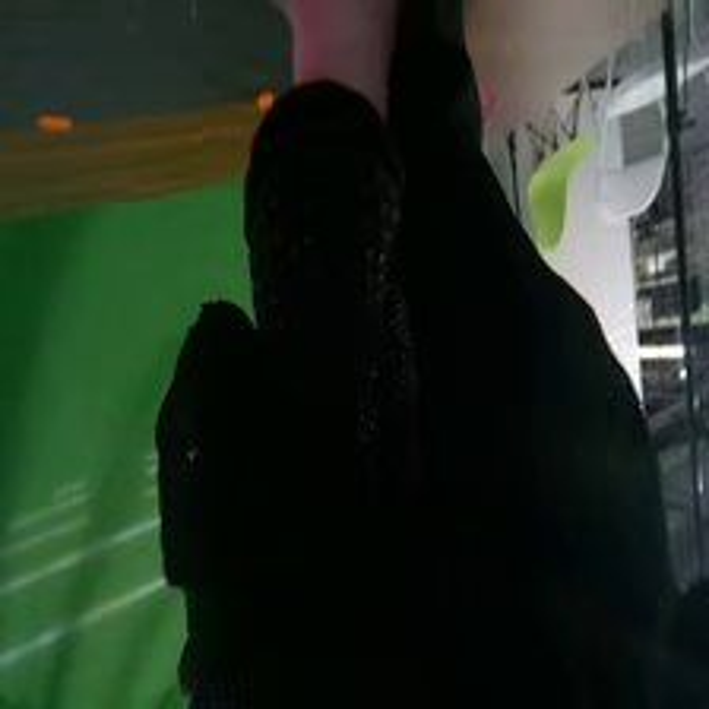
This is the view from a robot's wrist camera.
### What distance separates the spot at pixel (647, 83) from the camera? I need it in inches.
~79.5 in

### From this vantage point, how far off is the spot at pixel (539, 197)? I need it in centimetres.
~270.9 cm

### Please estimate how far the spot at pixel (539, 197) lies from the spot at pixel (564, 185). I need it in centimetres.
~20.1 cm

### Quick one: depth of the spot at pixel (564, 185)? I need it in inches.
~106.5 in

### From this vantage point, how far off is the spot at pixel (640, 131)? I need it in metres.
~2.450 m

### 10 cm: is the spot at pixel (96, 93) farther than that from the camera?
yes

